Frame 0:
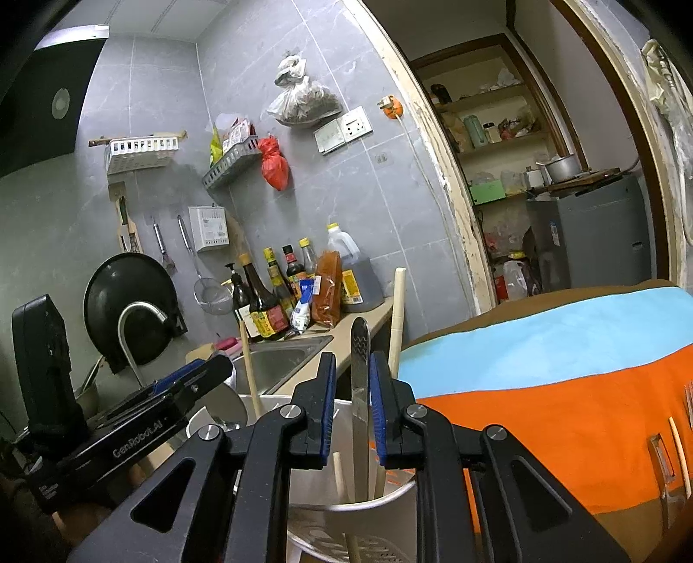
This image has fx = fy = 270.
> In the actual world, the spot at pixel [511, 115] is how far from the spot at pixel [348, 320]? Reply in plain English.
Just about 190.5 cm.
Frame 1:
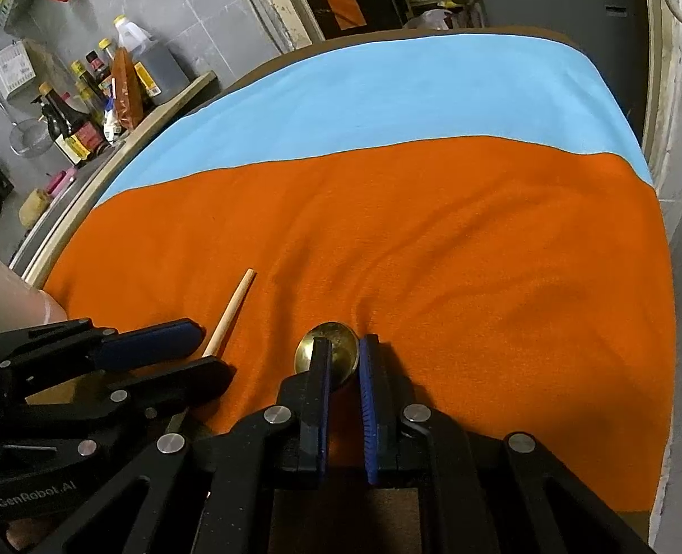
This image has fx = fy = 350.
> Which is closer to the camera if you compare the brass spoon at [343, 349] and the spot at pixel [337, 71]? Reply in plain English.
The brass spoon at [343, 349].
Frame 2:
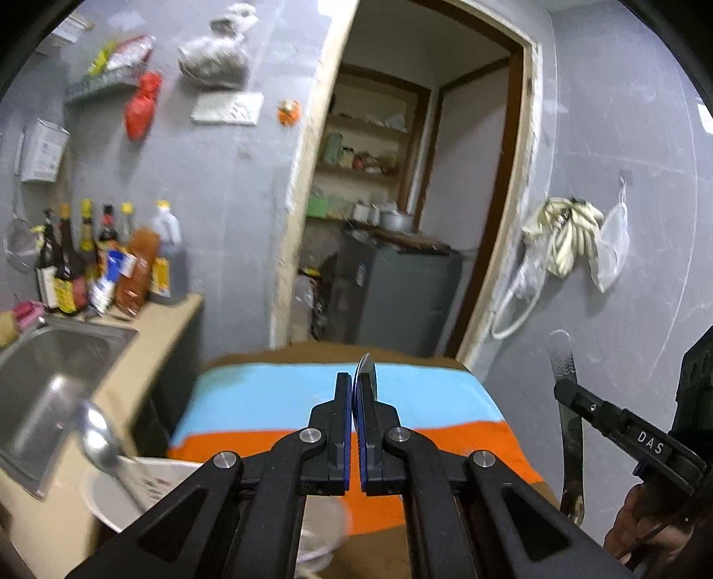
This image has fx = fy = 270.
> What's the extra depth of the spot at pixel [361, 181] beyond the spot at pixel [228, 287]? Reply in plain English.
Just about 123.4 cm.
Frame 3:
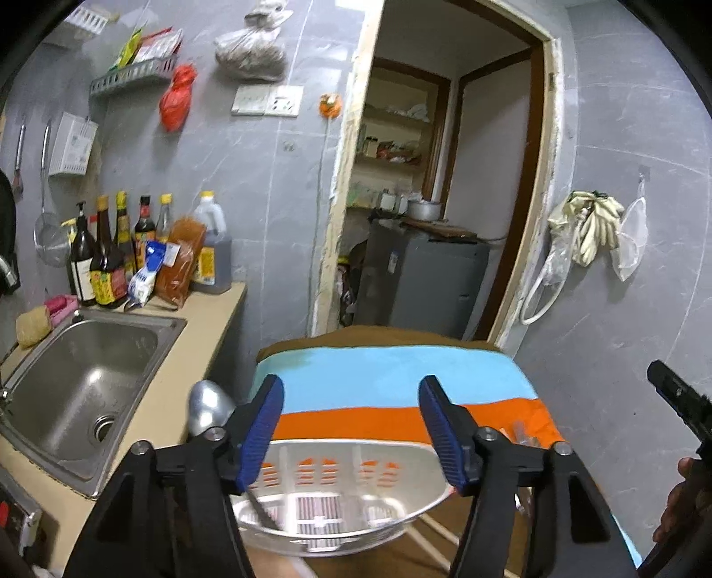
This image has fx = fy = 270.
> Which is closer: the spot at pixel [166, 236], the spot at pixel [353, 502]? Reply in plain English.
the spot at pixel [353, 502]
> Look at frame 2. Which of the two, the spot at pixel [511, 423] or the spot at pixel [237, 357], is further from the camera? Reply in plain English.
The spot at pixel [511, 423] is the more distant one.
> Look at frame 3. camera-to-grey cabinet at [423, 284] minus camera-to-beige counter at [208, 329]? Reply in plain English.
About 73.4 cm.
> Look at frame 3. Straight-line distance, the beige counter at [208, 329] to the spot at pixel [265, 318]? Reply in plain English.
About 29.4 cm apart.
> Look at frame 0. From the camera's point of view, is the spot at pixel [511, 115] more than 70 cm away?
Yes
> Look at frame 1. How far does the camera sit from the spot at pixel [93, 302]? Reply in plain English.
Somewhere near 21.1 cm.
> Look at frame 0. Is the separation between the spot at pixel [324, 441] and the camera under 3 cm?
No
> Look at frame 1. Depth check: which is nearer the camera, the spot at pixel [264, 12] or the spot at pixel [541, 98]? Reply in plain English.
The spot at pixel [541, 98] is nearer.
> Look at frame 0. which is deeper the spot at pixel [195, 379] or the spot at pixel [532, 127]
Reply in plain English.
The spot at pixel [532, 127] is deeper.
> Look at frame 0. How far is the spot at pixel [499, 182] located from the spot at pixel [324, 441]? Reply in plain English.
Best guess: 183.9 cm.
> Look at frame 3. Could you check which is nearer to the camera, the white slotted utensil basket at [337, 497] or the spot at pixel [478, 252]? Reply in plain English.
The white slotted utensil basket at [337, 497] is nearer the lens.
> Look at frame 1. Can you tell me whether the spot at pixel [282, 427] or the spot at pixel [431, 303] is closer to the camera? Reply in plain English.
Looks like the spot at pixel [282, 427].
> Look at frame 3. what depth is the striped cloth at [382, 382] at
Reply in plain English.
About 42.9 cm.
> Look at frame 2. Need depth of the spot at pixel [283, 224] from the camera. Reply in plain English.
Close to 65.9 cm.
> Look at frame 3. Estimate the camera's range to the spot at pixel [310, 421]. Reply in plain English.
The camera is 33.8 cm from the spot at pixel [310, 421].
